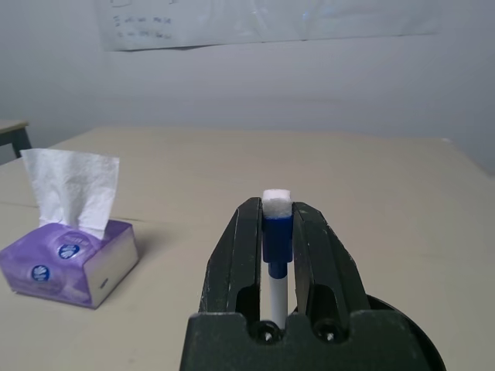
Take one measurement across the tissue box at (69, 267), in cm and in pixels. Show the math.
True size ≈ 8.8 cm
Edge pixels: (67, 226), (71, 303)
Size in the image = √((71 - 67)² + (303 - 226)²) = 77 px
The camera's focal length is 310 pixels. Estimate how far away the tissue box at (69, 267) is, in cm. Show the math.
Depth = focal length × true size / size in the image = 310 × 8.8 / 77 = 35.4 cm
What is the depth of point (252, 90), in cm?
136.8
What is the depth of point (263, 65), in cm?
130.8
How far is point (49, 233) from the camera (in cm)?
35.7
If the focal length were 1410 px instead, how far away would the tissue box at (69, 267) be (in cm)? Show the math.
Depth = focal length × true size / size in the image = 1410 × 8.8 / 77 = 161.1 cm
